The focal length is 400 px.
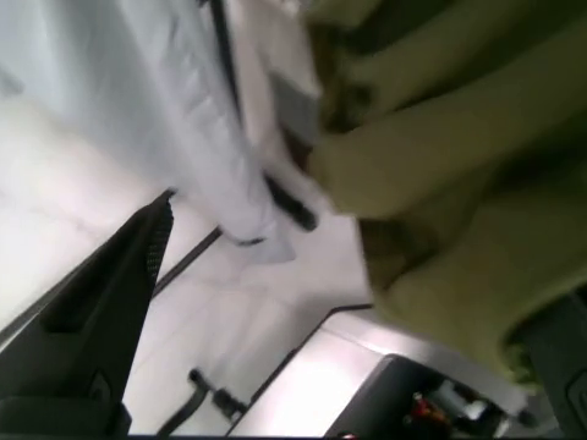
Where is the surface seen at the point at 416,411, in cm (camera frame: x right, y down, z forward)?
(15.9, 24.8, 51.1)

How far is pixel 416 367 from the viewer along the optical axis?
0.518 metres

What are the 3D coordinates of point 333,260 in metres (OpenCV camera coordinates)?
(0.085, 0.088, 0.853)

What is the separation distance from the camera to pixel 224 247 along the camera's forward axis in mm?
847

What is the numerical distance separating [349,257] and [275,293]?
0.578 feet

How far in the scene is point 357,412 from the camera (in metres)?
0.494

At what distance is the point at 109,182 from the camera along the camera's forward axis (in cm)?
88.2

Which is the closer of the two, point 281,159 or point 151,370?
point 151,370

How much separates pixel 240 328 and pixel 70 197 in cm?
47.3

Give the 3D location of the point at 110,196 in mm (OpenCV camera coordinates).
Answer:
(-403, -53, 872)

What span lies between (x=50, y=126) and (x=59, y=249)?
308 mm

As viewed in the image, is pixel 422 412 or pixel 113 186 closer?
pixel 422 412

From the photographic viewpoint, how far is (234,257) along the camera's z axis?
2.766 feet

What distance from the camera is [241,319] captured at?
0.800 metres

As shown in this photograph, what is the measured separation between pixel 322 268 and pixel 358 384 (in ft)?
1.168

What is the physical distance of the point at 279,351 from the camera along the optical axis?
0.782 meters

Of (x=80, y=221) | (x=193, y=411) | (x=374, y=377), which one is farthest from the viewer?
(x=80, y=221)

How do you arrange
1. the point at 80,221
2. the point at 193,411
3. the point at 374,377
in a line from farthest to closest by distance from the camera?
the point at 80,221 > the point at 193,411 > the point at 374,377

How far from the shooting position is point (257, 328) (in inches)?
31.32

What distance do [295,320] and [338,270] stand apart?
139mm

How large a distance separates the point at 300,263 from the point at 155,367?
1.143ft

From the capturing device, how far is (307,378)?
52.8cm
